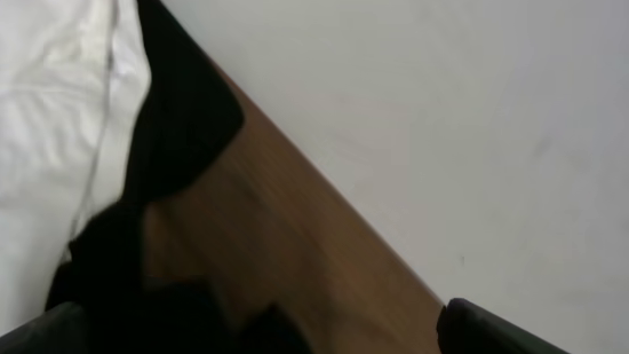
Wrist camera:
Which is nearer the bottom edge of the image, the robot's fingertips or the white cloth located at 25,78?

The robot's fingertips are closer to the bottom edge than the white cloth located at 25,78.

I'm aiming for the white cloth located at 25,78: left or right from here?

Should be left.

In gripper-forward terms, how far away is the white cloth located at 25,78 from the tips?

0.121 meters in the pointing direction.

